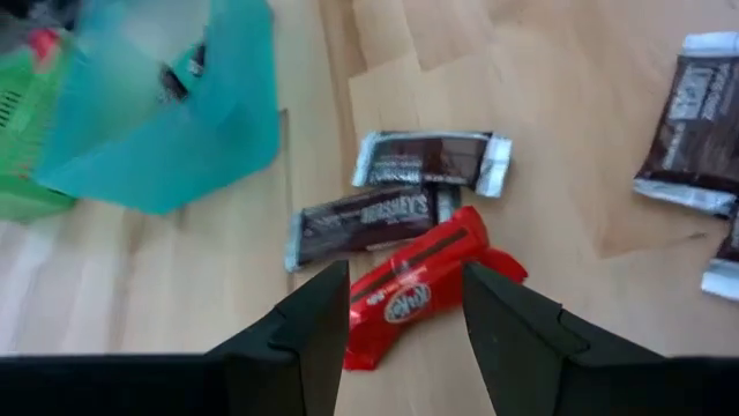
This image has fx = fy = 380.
Comparing how far pixel (x=582, y=351) and pixel (x=210, y=52) are from the camera, the farther is pixel (x=210, y=52).
From the lens, pixel (x=234, y=251) is about 20.8 cm away.
Of pixel (x=616, y=102) and pixel (x=658, y=396), nearest the camera position is pixel (x=658, y=396).
